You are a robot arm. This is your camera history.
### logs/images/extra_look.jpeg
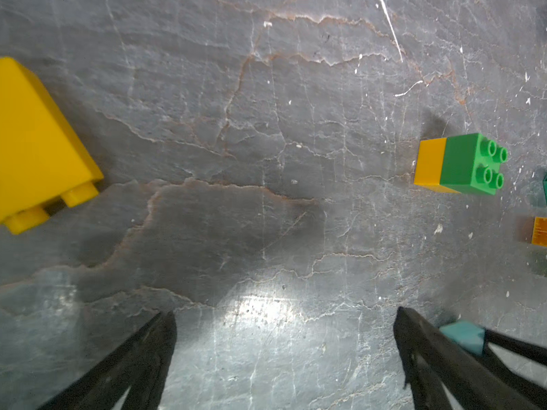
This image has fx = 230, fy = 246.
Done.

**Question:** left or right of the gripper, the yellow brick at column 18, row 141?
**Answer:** left

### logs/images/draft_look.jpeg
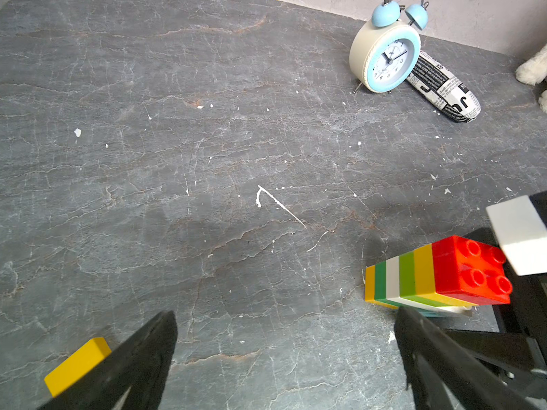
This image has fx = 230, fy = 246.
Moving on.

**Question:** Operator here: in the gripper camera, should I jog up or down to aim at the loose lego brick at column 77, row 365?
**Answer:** down

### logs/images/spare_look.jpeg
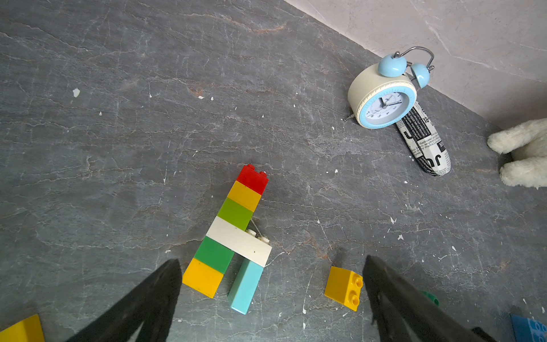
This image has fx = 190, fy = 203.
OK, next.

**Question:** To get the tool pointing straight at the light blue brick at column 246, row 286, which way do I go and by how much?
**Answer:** 25 millimeters left, then 86 millimeters down

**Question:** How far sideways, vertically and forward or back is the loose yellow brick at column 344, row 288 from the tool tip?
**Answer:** 75 millimeters right, then 114 millimeters down, then 63 millimeters forward

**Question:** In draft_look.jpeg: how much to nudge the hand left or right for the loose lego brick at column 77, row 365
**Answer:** 145 millimeters left

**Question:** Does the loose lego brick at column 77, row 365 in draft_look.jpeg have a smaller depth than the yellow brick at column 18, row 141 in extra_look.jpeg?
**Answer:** no

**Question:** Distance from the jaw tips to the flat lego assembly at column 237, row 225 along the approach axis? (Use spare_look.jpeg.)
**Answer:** 82 millimeters

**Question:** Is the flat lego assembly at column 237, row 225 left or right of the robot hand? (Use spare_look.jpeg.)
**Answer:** left

